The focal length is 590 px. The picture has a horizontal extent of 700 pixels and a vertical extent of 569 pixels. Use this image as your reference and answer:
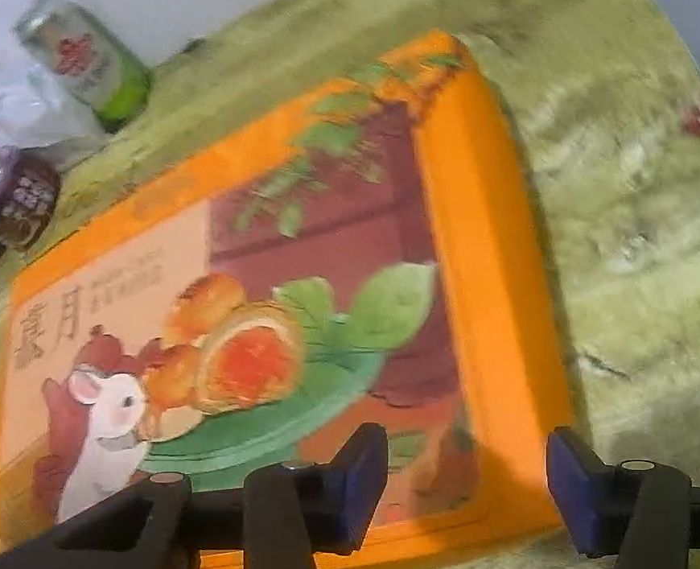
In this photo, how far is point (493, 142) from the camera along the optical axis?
0.878 feet

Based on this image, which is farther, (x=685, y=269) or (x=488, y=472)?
(x=685, y=269)

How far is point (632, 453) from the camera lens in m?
0.221

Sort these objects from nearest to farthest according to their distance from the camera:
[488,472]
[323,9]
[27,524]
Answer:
1. [488,472]
2. [27,524]
3. [323,9]

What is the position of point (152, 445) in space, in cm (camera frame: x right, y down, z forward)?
(-10.3, 8.0, 28.9)

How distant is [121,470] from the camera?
294 mm

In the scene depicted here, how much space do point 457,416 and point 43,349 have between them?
12.08 inches

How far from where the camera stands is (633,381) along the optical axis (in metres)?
0.233

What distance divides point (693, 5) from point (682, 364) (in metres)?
0.527

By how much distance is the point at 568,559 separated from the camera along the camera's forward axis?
0.216m

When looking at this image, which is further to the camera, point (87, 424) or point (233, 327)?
point (87, 424)

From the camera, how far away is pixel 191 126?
0.515 metres

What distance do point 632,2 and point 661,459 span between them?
281 mm

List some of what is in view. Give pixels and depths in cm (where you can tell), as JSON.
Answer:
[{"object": "table", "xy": [666, 252], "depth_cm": 24.8}, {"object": "crumpled clear bag", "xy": [26, 103]}, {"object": "small dark cup", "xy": [14, 199], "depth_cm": 56.4}]

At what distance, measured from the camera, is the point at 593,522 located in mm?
87

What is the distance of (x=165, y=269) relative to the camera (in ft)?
1.113

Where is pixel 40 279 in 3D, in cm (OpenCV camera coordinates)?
(-23.8, -0.4, 41.7)

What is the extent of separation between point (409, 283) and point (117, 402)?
18.5 centimetres
